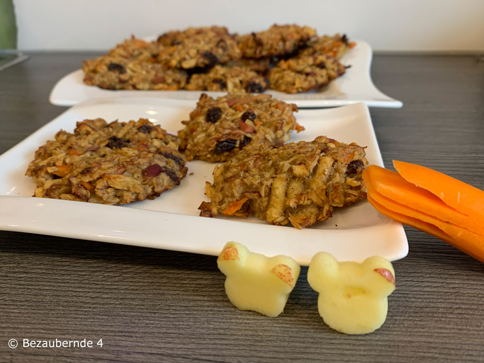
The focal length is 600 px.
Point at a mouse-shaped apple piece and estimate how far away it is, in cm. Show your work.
Pixel: (352, 292)
Edge pixels: (308, 268), (386, 310)
Apparent span = sqrt((386 - 308)^2 + (310 - 268)^2) = 89 px
Physical span ≈ 3.5 cm
Distance from the camera = focal length * physical span / apparent span = 600 * 3.5 / 89 = 23.6 cm
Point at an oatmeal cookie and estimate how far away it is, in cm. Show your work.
Pixel: (288, 182)
Edge pixels: (207, 194), (365, 166)
Apparent span = sqrt((365 - 207)^2 + (194 - 166)^2) = 160 px
Physical span ≈ 7.6 cm
Distance from the camera = focal length * physical span / apparent span = 600 * 7.6 / 160 = 28.5 cm
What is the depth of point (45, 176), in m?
0.314
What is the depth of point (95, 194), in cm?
30.3
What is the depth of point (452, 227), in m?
0.255
